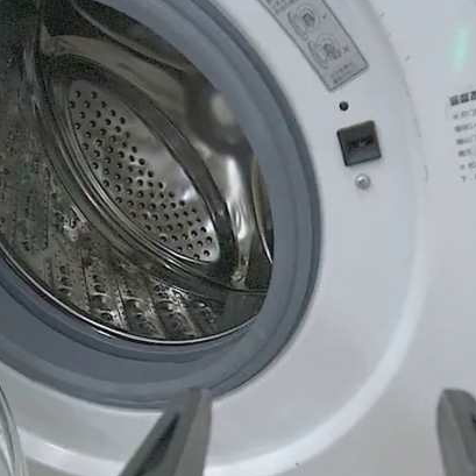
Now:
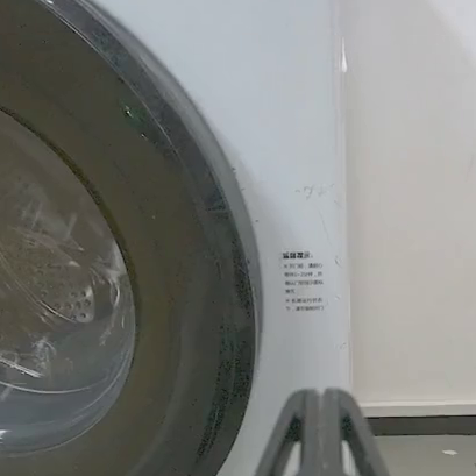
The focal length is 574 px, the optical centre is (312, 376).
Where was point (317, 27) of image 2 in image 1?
out of view
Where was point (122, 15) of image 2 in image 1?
out of view
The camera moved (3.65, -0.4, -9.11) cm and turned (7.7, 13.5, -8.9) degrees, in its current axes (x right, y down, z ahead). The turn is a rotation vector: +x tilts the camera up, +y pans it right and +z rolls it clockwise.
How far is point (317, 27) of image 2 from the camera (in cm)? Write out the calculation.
In image 1: out of view, so can't triangulate
Estimated depth: about 35.5 cm
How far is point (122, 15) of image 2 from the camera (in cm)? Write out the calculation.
In image 1: out of view, so can't triangulate
Estimated depth: about 36.0 cm
